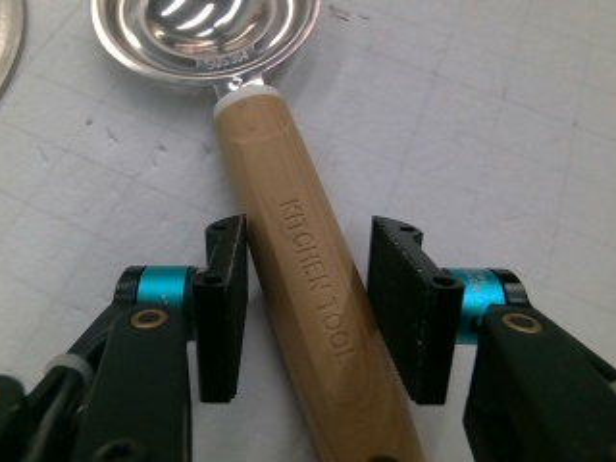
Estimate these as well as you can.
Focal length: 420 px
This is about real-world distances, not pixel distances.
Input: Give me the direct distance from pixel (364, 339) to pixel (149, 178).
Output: 3.1 inches.
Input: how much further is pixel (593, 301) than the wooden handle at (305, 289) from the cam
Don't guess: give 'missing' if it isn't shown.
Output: 1.2 inches.
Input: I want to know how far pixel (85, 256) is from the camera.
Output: 4.3 inches.
